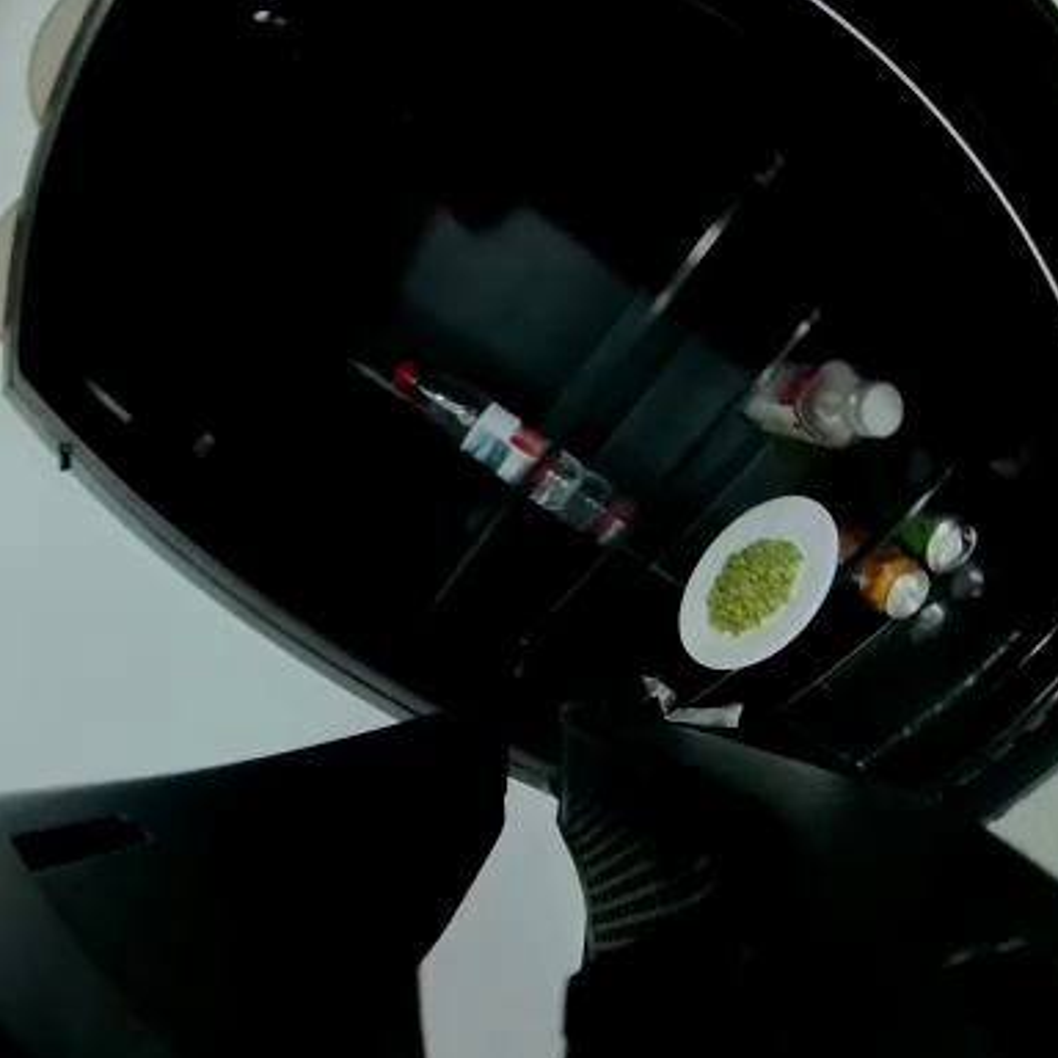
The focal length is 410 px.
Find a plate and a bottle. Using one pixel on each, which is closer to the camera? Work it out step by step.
Plate: pixel (789, 519), depth: about 30.4 cm
Bottle: pixel (489, 431), depth: about 41.2 cm
Comparison: 30.4 < 41.2
Answer: plate
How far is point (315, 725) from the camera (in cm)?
64.1
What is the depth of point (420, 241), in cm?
39.9
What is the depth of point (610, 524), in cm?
44.3
